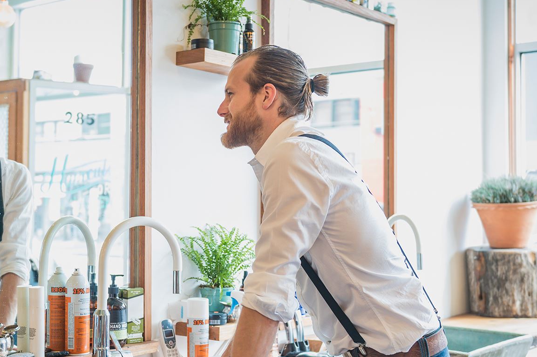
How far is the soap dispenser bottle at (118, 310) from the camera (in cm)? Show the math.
Edge pixels: (115, 275), (121, 346)
True size ~ 22.0 cm
Size in the image = sqrt((121 - 115)**2 + (346 - 275)**2) = 71 px
Focal length ~ 750 px
Distance = focal length * true size / size in the image = 750 * 22.0 / 71 = 232.4 cm
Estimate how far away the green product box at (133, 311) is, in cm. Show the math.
Edge pixels: (131, 287), (132, 343)
True size ~ 17.7 cm
Size in the image = sqrt((132 - 131)**2 + (343 - 287)**2) = 56 px
Distance = focal length * true size / size in the image = 750 * 17.7 / 56 = 237.1 cm
